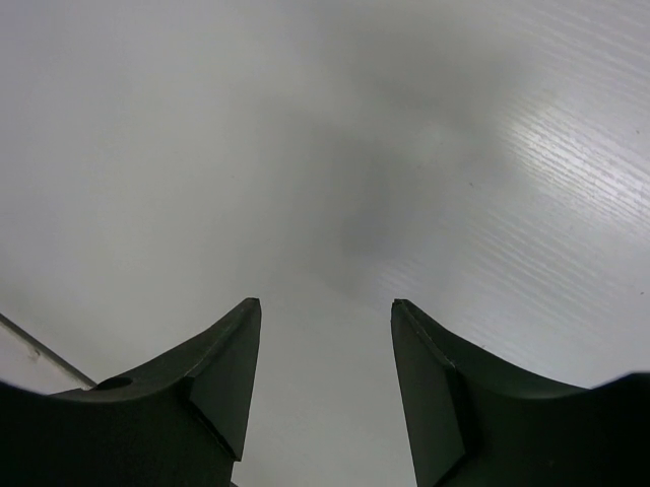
Prompt: The point at (36,154) or the point at (378,374): which one is farther away from the camera?
Response: The point at (36,154).

Prompt: For the point at (153,455) and the point at (247,148), which is farther from the camera?
Response: The point at (247,148).

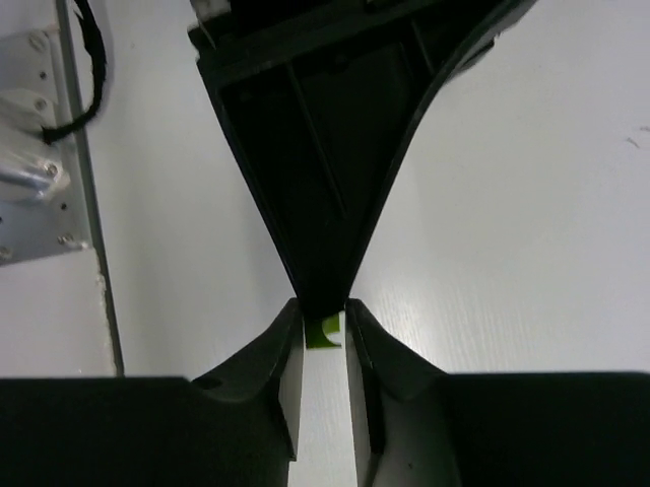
Prompt: For the point at (573,167) and the point at (381,82), which is farther from the camera?
Response: The point at (573,167).

